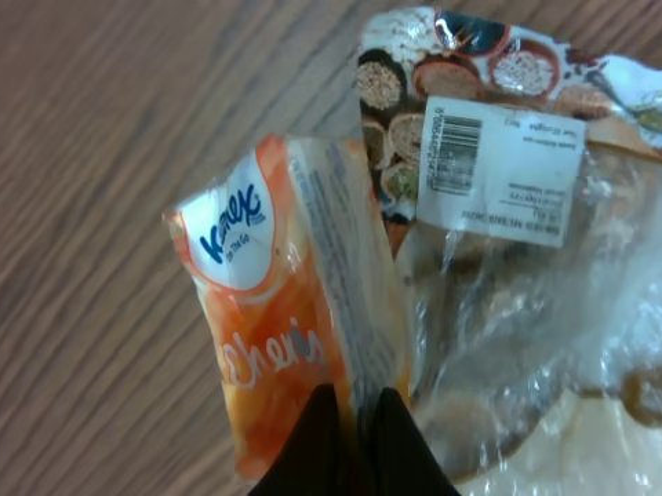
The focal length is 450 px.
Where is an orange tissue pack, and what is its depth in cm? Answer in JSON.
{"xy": [283, 331], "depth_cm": 9.0}
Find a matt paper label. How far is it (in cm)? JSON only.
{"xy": [498, 174], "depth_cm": 14.0}
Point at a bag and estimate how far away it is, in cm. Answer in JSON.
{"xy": [588, 303], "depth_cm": 15.2}
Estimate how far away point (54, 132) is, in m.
0.182
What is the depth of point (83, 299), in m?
0.195
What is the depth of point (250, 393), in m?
0.097
